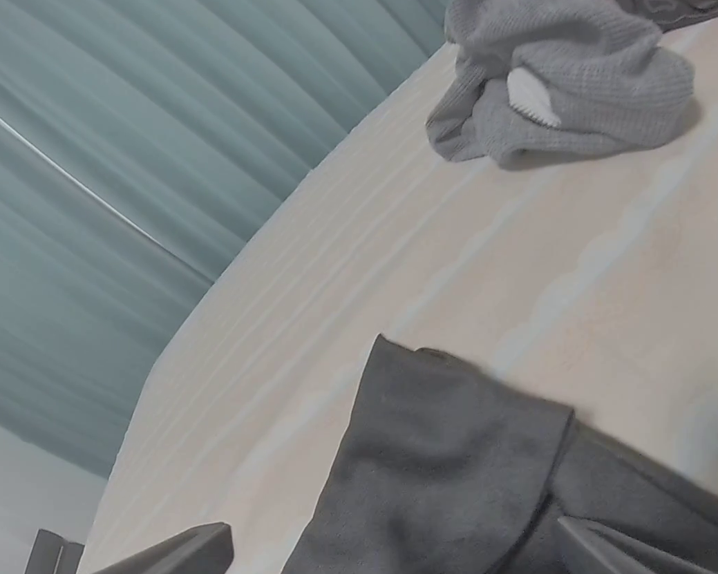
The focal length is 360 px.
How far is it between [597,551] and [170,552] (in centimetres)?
9.7

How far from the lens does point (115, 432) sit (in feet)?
5.652

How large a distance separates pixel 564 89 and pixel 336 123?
1257 millimetres

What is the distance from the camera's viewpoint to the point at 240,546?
177 millimetres

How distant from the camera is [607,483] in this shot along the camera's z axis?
0.070 m

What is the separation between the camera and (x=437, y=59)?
2.753ft

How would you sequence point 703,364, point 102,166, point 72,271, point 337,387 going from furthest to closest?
point 72,271
point 102,166
point 337,387
point 703,364

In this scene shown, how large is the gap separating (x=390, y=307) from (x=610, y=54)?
0.188 meters

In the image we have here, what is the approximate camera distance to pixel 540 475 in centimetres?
8.2

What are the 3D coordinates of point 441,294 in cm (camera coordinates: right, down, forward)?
(4.6, 0.4, 19.5)

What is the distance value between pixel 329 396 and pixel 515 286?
125 millimetres

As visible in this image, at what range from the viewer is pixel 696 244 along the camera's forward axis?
0.332ft

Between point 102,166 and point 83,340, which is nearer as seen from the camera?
point 102,166

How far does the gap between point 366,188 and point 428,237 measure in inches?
9.09

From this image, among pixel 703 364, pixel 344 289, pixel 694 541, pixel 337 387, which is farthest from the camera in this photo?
pixel 344 289

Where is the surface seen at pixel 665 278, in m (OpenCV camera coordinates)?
(0.110, -0.008, 0.104)

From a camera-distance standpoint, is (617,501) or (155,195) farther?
(155,195)

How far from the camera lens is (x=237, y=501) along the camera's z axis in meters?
0.212

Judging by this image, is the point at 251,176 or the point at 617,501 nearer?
the point at 617,501

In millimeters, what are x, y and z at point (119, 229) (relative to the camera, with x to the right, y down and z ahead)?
(-948, -254, 1292)

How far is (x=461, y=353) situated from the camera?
15.5 cm

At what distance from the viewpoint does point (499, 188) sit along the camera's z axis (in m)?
0.225

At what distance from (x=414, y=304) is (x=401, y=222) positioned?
11.6 centimetres
